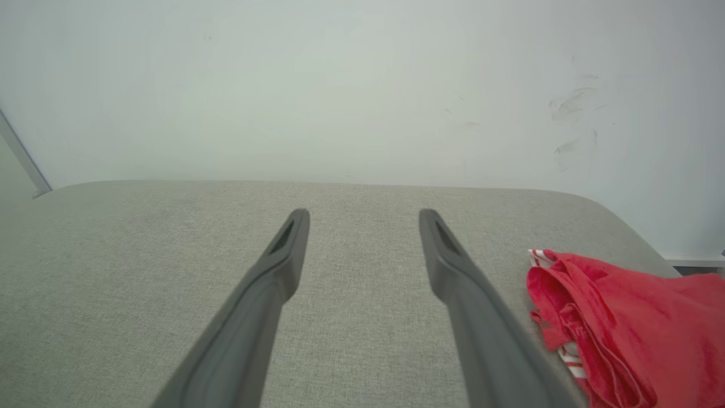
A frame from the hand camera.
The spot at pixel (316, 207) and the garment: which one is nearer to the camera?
Measured from the camera, the closer of the spot at pixel (316, 207) and the garment is the garment.
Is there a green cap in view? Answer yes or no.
no
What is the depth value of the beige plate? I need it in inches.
I don't see any beige plate in this image.
